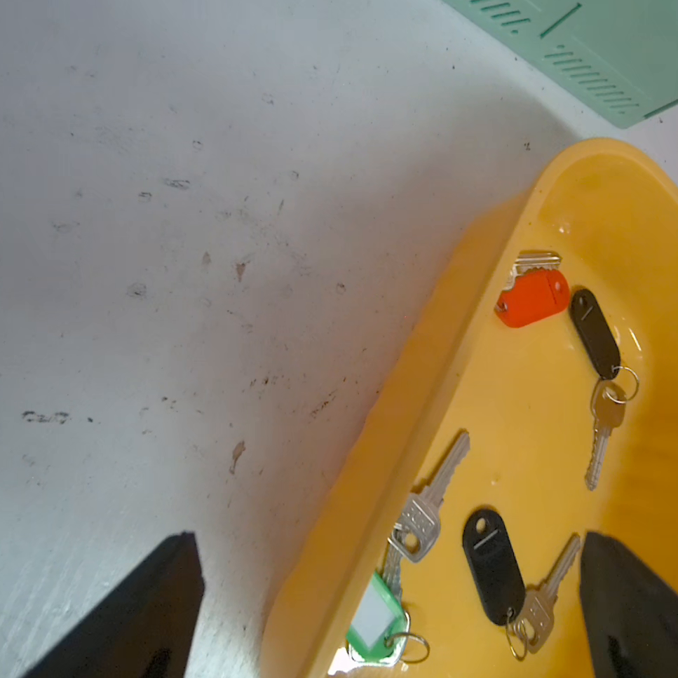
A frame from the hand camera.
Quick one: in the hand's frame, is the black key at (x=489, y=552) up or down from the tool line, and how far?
down: 3.9 inches
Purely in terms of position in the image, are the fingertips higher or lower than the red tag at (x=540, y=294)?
lower
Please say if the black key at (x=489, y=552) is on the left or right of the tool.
right
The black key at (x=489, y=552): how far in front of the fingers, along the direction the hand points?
3.0 inches
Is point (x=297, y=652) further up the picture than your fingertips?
no
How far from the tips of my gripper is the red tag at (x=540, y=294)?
6.4 inches
